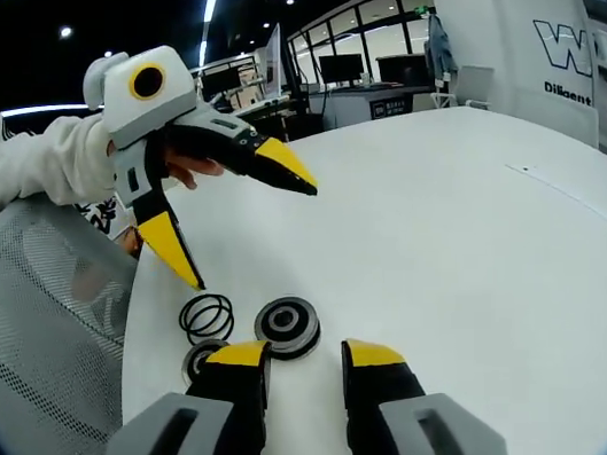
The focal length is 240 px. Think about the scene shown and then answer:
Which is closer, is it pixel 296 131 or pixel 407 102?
pixel 407 102

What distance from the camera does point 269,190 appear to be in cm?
36.4

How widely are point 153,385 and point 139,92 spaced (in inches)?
8.29

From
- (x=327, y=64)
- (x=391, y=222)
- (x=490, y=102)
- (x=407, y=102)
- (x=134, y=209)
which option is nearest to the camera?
(x=134, y=209)

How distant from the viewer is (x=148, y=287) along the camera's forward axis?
0.744 feet

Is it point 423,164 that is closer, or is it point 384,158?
point 423,164

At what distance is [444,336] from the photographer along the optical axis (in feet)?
0.409

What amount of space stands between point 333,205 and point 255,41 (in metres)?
5.893

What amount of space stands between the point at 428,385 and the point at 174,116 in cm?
25.0

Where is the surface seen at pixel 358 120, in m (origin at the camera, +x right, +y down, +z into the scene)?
(0.520, -1.002, 2.087)

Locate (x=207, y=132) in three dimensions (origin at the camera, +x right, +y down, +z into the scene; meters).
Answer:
(-0.069, -0.069, 0.155)

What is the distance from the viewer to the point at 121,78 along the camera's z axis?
103 millimetres

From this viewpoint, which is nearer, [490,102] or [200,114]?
[200,114]

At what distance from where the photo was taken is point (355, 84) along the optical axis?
2.441 m

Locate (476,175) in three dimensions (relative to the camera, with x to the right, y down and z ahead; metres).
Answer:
(0.253, -0.075, 0.283)

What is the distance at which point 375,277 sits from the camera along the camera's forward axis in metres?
0.182

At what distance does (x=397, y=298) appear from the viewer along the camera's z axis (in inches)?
6.31

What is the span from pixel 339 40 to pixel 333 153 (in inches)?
196.28

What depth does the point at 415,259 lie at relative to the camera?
18.7 centimetres

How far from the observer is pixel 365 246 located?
21.5cm

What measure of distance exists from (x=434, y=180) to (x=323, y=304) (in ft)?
0.773

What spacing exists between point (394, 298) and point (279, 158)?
0.125 meters

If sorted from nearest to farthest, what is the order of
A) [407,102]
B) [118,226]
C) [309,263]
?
[309,263] < [118,226] < [407,102]
